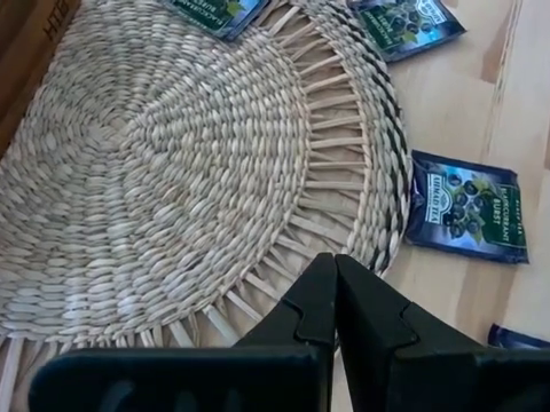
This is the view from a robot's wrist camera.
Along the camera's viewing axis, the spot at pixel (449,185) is 23 centimetres out.
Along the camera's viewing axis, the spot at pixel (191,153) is 24 centimetres out.
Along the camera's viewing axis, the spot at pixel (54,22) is 26 centimetres out.
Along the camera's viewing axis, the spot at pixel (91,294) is 21 centimetres out.
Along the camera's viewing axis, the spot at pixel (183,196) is 23 centimetres out.
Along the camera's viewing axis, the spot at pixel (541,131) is 25 centimetres out.
